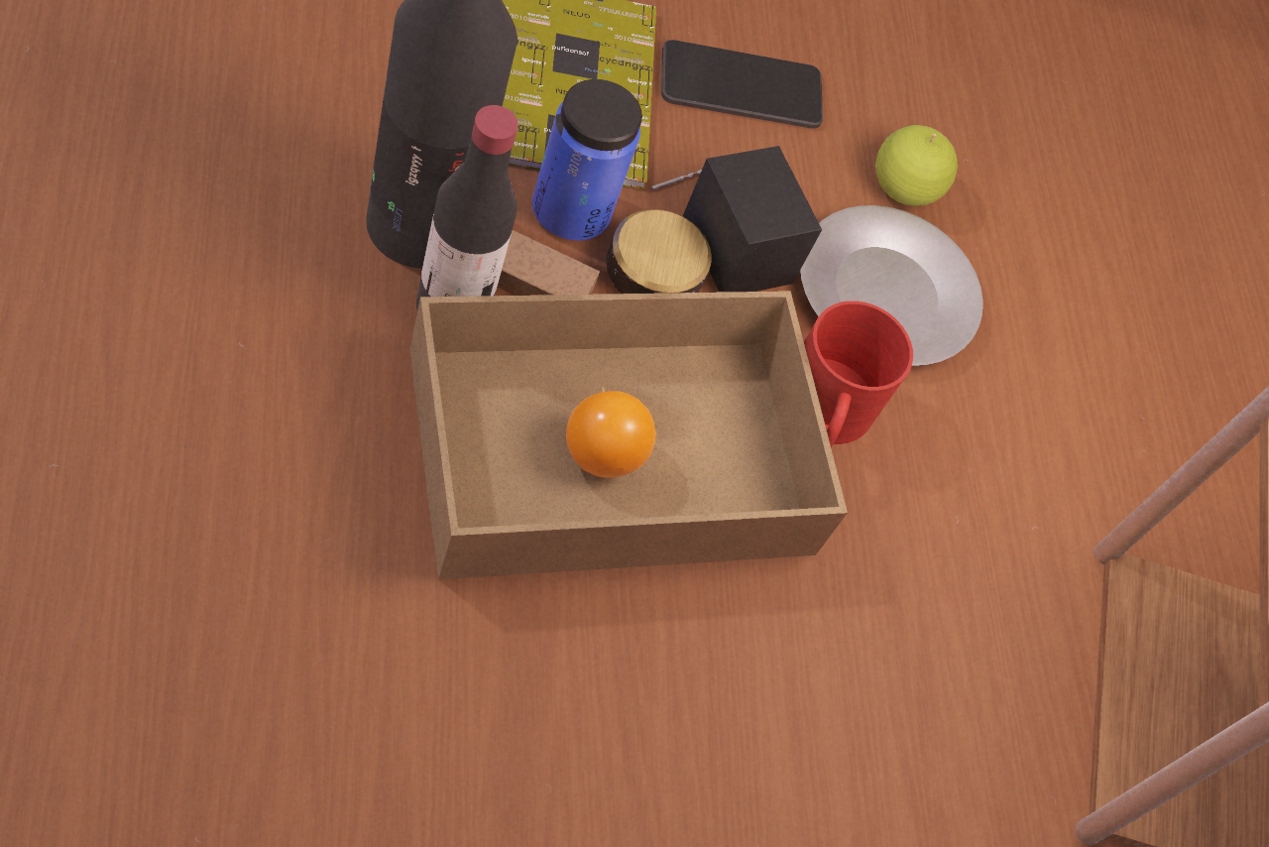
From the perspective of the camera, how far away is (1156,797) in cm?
111.7

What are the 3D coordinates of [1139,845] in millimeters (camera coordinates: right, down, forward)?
(378, 316, 1216)

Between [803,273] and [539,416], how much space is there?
27.8 cm

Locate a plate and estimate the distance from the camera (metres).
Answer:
(897, 277), 1.438 metres

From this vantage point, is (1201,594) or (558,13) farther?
(558,13)

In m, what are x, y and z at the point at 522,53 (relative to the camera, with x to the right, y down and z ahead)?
(-0.100, -0.333, 1.460)

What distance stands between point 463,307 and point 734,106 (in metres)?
0.39

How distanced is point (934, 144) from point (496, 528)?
22.35 inches

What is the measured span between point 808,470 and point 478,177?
0.35 meters

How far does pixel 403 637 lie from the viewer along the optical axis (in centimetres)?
117.0

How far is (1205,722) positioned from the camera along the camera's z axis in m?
1.27

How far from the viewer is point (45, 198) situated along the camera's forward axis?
1.28 m

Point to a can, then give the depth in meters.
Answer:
(657,254), 1.350 meters

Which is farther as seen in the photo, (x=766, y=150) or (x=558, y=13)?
(x=558, y=13)

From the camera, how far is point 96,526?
115.9cm

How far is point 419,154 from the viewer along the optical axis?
3.970 feet

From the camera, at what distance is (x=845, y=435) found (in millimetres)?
1328

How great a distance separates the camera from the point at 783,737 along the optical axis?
119.8 cm
